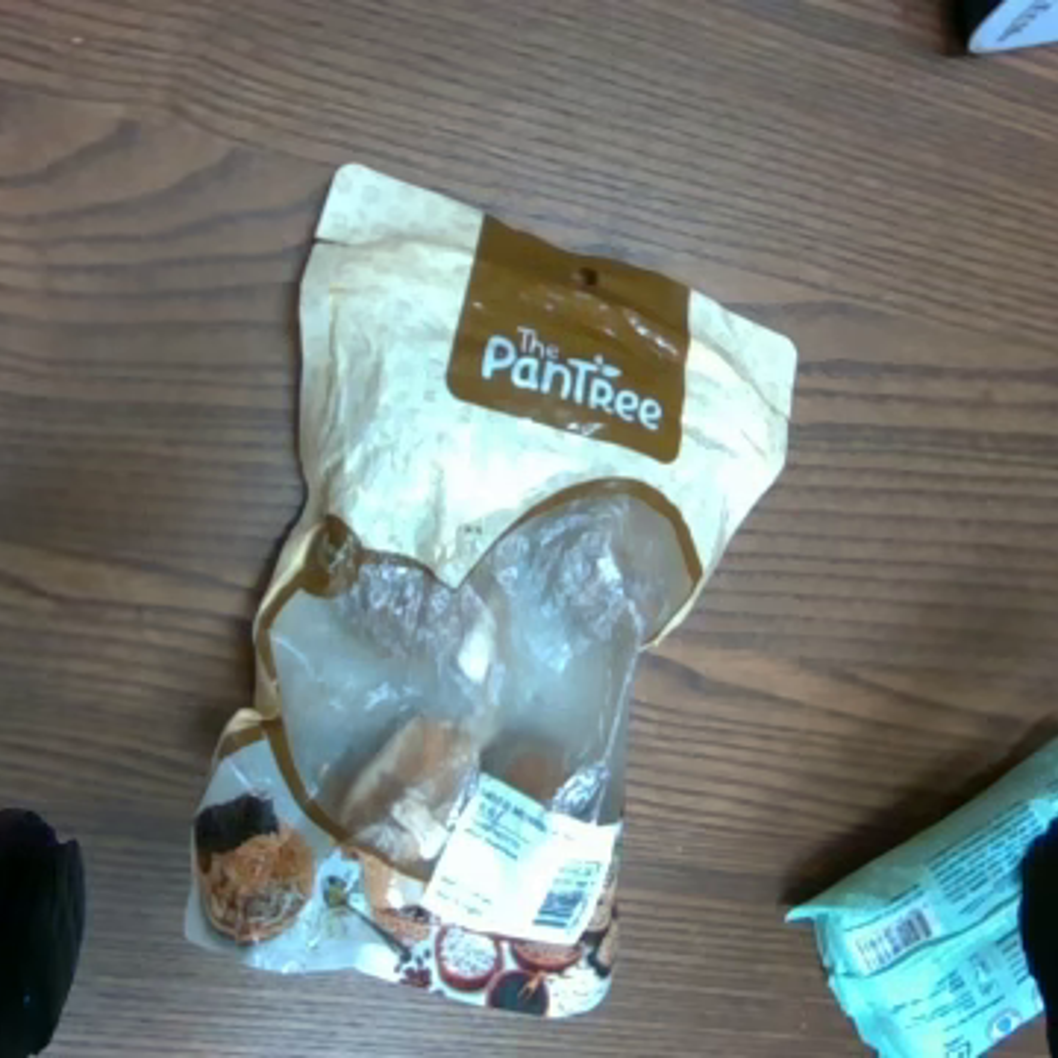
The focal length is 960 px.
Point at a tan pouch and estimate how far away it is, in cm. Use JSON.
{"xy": [548, 401], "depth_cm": 26.2}
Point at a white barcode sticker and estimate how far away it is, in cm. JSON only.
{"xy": [521, 871], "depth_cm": 26.6}
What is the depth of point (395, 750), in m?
0.27
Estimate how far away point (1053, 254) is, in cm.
33.6
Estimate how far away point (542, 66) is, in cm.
29.2
